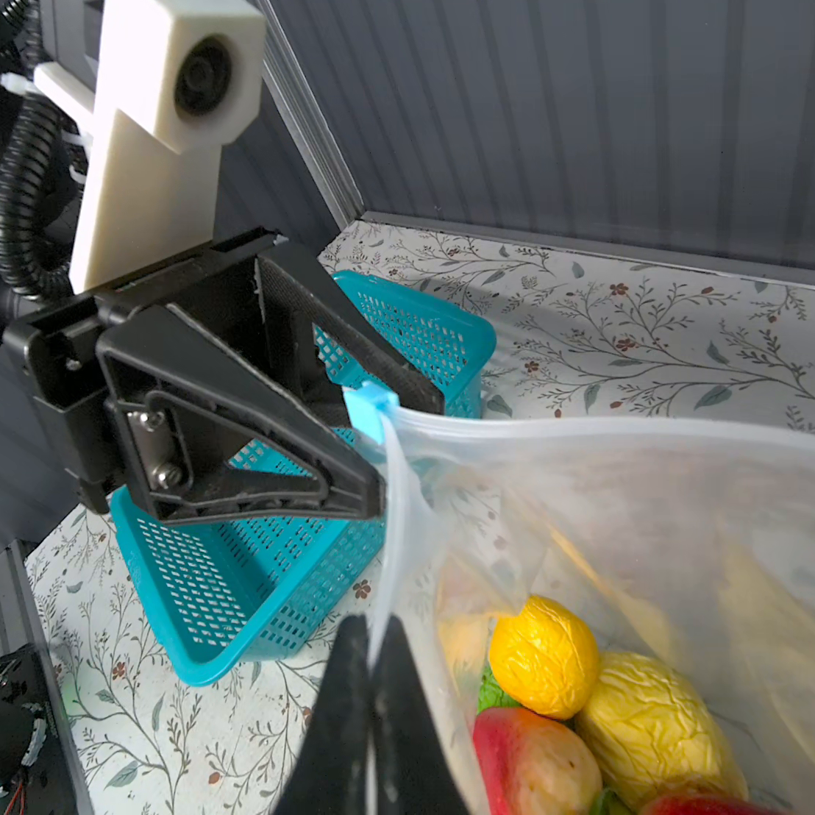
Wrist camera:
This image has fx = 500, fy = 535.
1. Along the tool's pointing axis, how far past the tip is the food @ 533,757?
[A] 6 centimetres
[B] 3 centimetres
[C] 12 centimetres
[D] 24 centimetres
[A] 6 centimetres
2. After going 40 centimetres forward, am I still short of the teal basket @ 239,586?
[A] Yes
[B] No
[B] No
3. is the gripper right of the food @ 533,757
[A] No
[B] Yes
[A] No
4. left or right of the jaws: the teal basket
[A] left
[B] right
[A] left
